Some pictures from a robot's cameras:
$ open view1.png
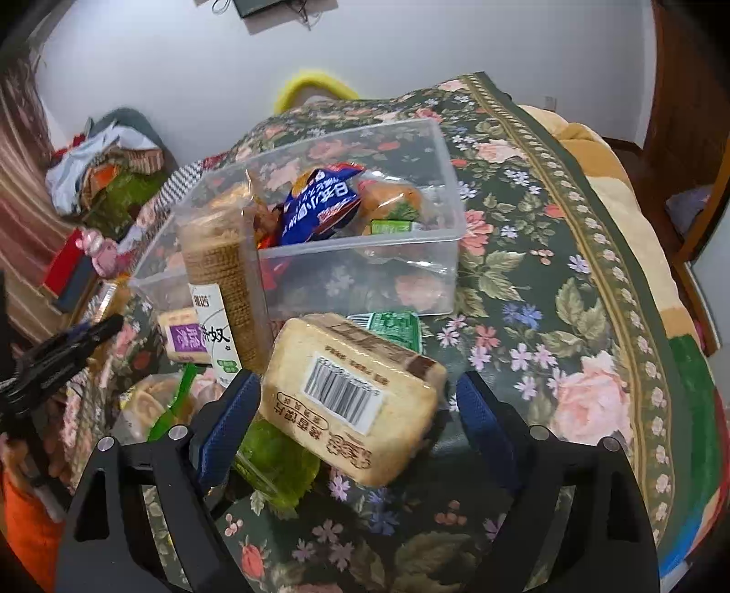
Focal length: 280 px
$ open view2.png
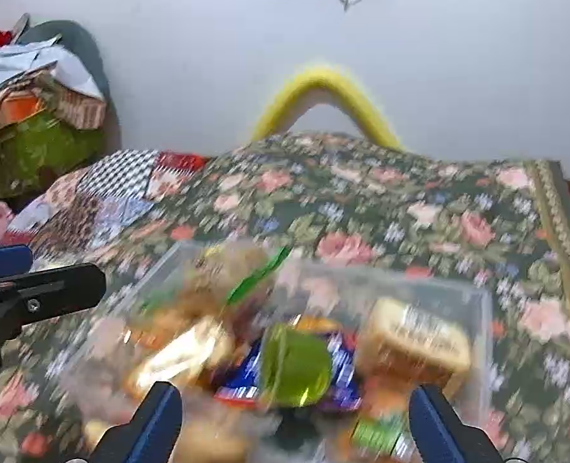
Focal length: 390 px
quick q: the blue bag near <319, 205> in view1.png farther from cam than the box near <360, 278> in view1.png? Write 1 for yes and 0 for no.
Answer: 1
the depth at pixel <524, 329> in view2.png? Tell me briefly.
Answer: Depth: 11.5 inches.
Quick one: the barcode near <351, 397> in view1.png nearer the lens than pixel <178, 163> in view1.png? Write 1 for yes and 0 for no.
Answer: 1
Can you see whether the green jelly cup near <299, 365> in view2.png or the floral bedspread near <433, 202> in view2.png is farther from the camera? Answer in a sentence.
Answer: I'd go with the floral bedspread.
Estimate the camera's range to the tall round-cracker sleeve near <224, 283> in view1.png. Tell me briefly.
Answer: Close to 4.7 inches.
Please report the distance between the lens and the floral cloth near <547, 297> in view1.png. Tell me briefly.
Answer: Estimated at 6.1 inches.
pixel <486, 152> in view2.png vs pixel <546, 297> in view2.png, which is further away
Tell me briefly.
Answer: Looks like pixel <486, 152> in view2.png.
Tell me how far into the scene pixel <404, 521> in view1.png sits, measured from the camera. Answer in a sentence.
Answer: Its depth is about 4.2 inches.
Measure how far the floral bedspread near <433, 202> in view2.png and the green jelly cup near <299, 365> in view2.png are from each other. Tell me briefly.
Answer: Somewhere around 14.3 inches.
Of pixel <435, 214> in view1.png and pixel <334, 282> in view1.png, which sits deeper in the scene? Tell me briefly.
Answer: Pixel <435, 214> in view1.png, I'd say.
